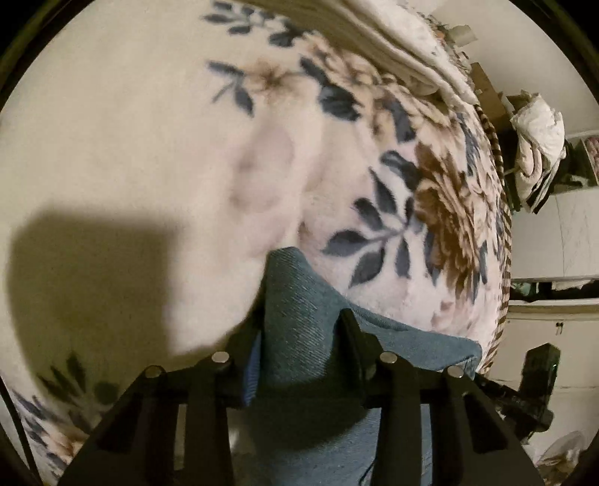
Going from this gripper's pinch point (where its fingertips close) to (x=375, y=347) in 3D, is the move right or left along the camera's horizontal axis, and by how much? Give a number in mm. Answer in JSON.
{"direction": "right", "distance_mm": 30}

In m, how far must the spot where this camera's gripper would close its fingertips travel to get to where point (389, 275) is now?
0.06

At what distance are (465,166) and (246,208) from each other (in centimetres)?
24.6

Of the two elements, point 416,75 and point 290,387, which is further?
point 416,75

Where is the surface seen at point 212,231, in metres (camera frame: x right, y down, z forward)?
(-0.038, -0.009, 0.093)

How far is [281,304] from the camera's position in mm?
92

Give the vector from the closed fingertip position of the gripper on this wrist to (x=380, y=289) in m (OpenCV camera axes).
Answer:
(0.048, -0.012, 0.000)

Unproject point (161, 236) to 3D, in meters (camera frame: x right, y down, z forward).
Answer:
(-0.058, -0.007, 0.083)

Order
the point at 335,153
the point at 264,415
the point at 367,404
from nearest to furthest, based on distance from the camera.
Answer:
the point at 367,404 → the point at 264,415 → the point at 335,153

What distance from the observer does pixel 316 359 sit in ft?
0.28

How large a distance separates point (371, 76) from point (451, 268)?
17.1 cm

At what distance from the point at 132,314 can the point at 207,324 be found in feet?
0.11

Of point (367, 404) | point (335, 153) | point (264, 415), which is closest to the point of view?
point (367, 404)

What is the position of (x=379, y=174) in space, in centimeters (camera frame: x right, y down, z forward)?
(5.1, -5.0, 13.5)

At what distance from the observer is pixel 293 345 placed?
8.6cm

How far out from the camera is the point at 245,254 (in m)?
0.10

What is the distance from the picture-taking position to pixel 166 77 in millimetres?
71

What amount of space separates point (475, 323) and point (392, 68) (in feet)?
0.89

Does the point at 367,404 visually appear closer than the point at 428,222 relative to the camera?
Yes

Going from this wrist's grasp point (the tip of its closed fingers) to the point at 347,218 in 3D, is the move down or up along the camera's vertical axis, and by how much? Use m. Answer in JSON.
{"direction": "up", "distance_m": 0.053}

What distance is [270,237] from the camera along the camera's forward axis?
0.11 m

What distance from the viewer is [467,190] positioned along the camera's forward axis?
0.626 ft

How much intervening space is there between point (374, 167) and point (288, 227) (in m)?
0.07

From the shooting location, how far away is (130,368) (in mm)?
73

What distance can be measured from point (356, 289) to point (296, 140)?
0.09 m

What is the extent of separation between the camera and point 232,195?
0.318ft

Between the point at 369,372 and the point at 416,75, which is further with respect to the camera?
the point at 416,75
